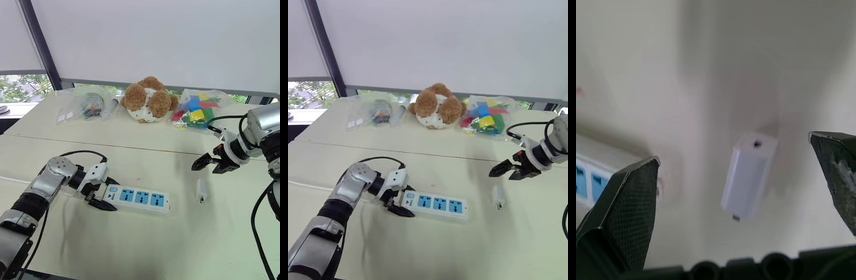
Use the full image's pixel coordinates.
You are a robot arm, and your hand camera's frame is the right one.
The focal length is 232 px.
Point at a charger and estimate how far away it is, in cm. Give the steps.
Pixel: (748, 175)
Edges: (729, 170), (765, 181)
Span in pixels = √((765 − 729)² + (181 − 170)²) = 38 px
True span ≈ 2.2 cm
Depth = focal length × true span ÷ span in pixels = 232 × 2.2 ÷ 38 = 13.4 cm
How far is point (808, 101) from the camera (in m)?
0.139
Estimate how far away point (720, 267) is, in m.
0.059
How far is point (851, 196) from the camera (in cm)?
7.3
